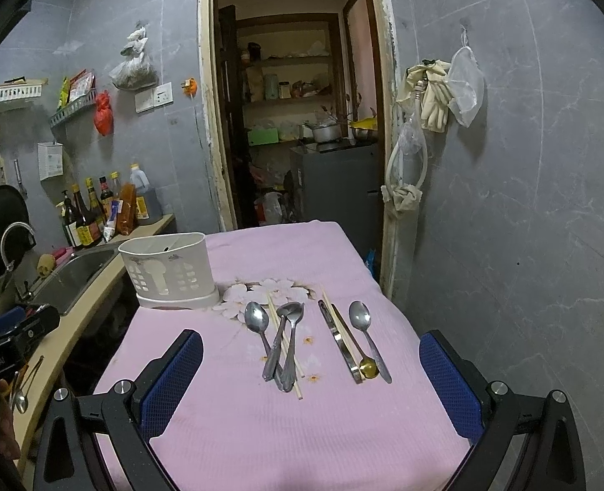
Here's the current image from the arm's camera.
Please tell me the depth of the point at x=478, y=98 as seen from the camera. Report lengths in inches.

18.8

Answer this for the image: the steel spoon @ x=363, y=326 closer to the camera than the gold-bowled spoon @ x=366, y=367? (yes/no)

No

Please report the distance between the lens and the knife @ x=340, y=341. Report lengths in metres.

0.340

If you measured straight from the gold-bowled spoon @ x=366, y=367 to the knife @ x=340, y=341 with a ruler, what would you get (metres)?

0.059

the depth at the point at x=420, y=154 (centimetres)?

85.8

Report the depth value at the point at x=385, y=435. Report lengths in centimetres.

20.7

